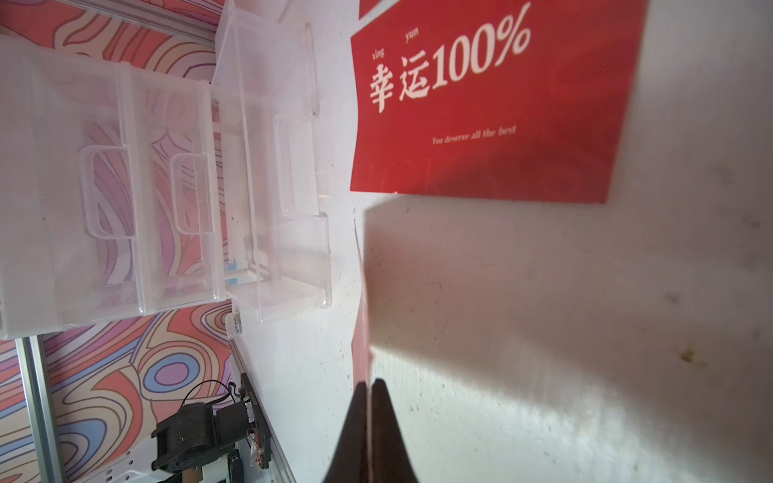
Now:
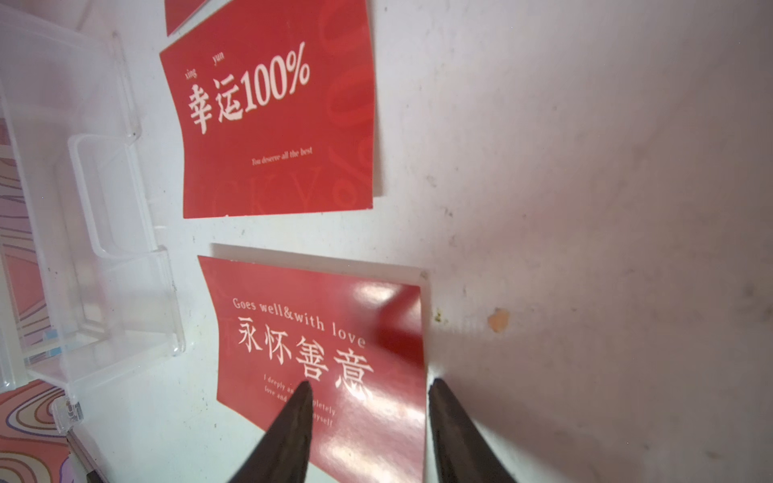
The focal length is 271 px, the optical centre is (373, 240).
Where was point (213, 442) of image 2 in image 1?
[343, 390]
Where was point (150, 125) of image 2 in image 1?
[329, 105]
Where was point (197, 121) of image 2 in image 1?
[375, 100]
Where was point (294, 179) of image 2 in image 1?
[483, 162]
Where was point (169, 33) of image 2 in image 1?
[361, 16]
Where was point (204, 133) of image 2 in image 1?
[381, 111]
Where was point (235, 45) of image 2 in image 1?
[435, 18]
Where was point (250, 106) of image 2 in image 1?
[439, 83]
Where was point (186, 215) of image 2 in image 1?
[352, 188]
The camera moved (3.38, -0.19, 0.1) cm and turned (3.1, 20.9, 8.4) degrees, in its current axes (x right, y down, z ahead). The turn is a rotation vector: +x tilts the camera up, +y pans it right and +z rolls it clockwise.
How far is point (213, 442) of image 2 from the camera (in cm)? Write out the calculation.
Match in image 1: (343, 390)
Lens distortion: small, but non-square pixels can throw off triangulation
Estimated depth ≈ 20.5 cm
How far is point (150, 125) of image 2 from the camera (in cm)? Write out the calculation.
Match in image 1: (329, 105)
Lens distortion: small, but non-square pixels can throw off triangulation
Estimated depth ≈ 19.4 cm
